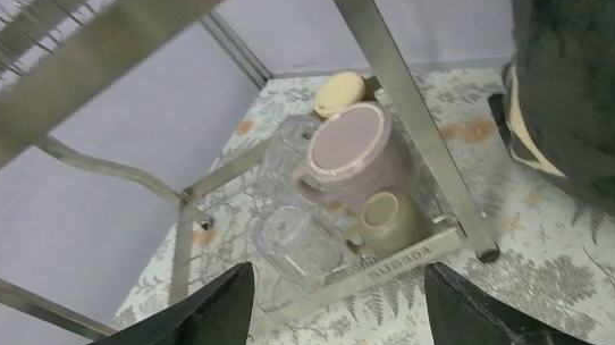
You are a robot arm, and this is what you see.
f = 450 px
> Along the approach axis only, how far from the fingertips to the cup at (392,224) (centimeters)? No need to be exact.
The cup at (392,224): 17 cm.
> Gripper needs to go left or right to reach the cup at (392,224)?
Looks like right.
